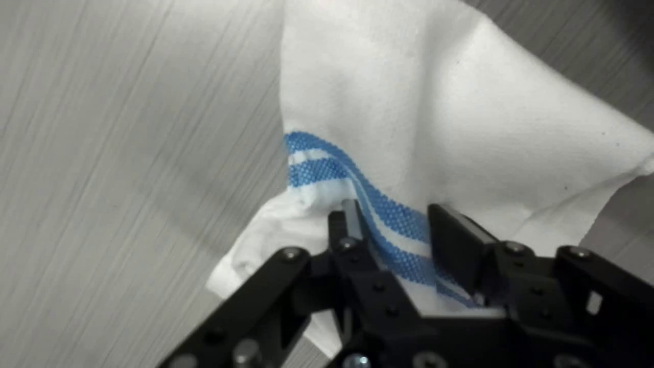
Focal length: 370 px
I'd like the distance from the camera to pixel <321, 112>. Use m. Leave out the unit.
0.149
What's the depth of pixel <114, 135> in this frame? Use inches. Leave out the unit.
7.0
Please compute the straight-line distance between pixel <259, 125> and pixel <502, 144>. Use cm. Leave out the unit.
10.2
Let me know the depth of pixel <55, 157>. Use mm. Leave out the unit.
183
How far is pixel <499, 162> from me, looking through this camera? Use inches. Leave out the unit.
5.9
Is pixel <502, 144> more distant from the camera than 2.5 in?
yep
